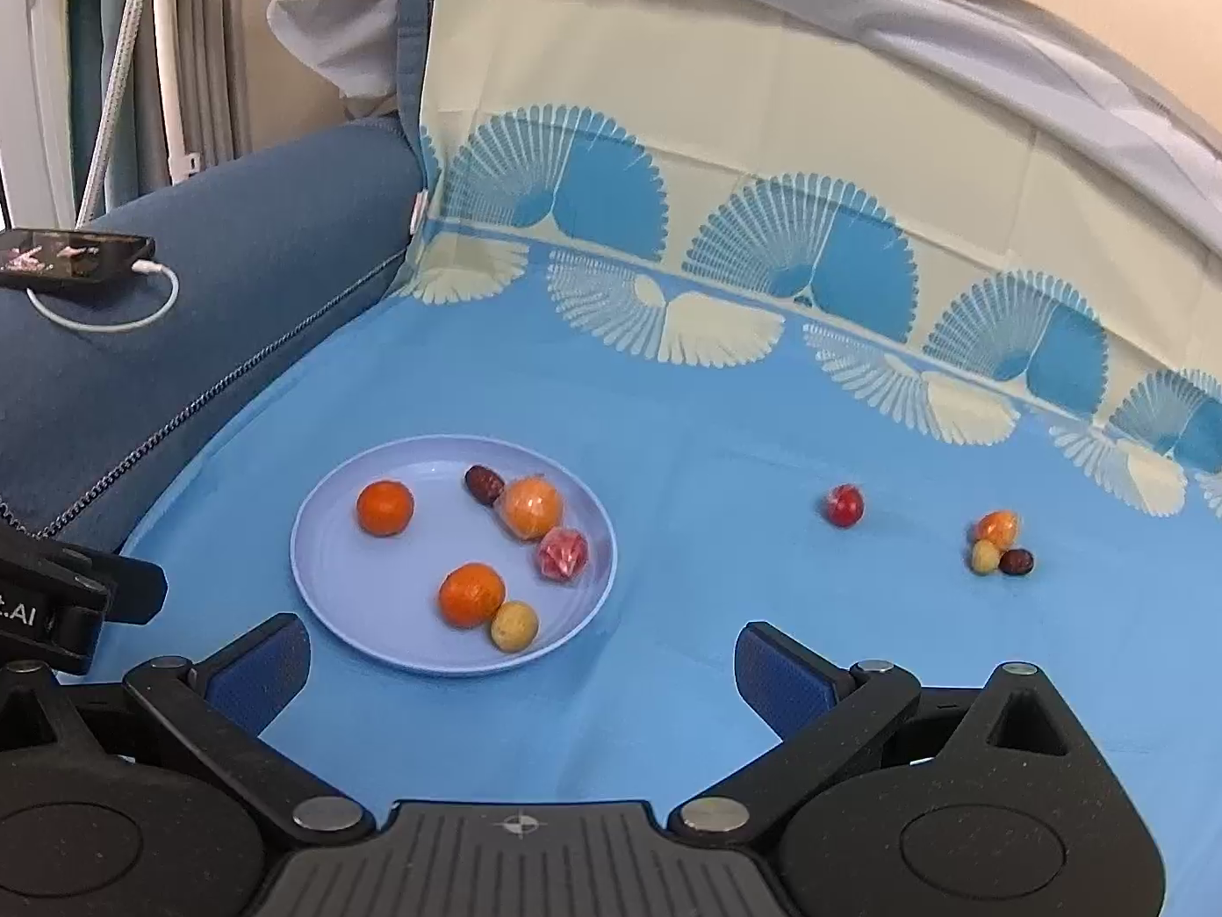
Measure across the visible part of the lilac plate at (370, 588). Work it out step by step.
Real size ≈ 19.4 cm
Opposite edges: (291, 555), (615, 555)
Size in the image = 615 - 291 = 324 px
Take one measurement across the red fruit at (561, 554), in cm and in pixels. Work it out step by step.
Real size ≈ 3.2 cm
Opposite edges: (557, 581), (566, 528)
Size in the image = √((566 - 557)² + (581 - 528)²) = 54 px
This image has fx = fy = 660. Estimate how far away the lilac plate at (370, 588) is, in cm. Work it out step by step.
Depth = focal length · real size / size in the image = 660 · 19.4 / 324 = 39.5 cm
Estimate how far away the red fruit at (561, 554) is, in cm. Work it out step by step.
Depth = focal length · real size / size in the image = 660 · 3.2 / 54 = 39.1 cm
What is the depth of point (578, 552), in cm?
38.8
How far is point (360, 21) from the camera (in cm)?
66.2
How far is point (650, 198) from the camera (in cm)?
67.0
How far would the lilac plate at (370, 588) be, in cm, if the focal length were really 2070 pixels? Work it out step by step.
Depth = focal length · real size / size in the image = 2070 · 19.4 / 324 = 123.9 cm
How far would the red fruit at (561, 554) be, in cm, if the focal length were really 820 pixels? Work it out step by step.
Depth = focal length · real size / size in the image = 820 · 3.2 / 54 = 48.6 cm
